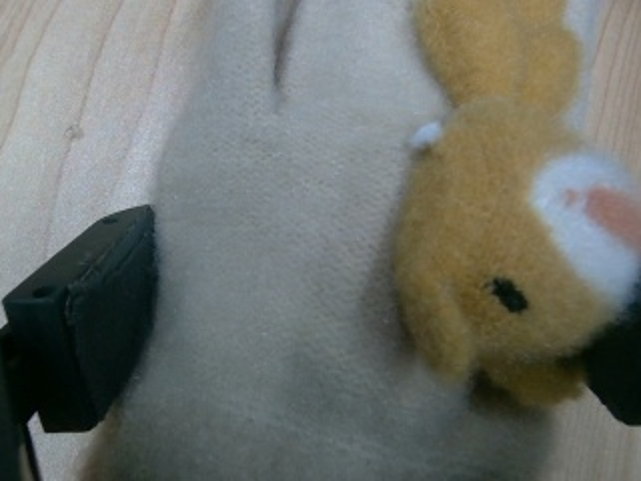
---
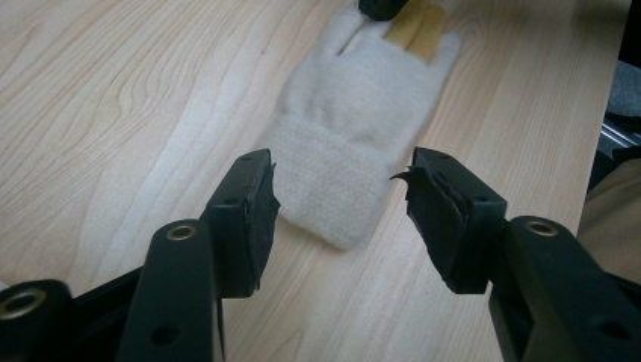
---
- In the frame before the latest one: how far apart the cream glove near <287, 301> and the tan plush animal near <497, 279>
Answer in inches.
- Approximately 1.2 in.
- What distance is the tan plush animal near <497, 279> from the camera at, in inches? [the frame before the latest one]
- Approximately 2.5 in.
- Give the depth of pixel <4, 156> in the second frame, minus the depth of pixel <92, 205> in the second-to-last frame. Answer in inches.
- 2.7 in.
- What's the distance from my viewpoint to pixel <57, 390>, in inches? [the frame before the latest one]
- Approximately 2.6 in.
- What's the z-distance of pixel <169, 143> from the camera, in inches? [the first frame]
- Approximately 4.3 in.
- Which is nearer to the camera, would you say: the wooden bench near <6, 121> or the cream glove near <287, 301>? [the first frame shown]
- The cream glove.
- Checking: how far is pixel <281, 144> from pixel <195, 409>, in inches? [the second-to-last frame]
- Approximately 1.9 in.
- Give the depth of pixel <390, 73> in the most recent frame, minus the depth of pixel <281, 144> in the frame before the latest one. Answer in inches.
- 4.9 in.
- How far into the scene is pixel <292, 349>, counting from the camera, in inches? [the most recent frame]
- Approximately 6.3 in.
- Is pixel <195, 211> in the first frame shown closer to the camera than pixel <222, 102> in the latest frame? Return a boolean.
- True
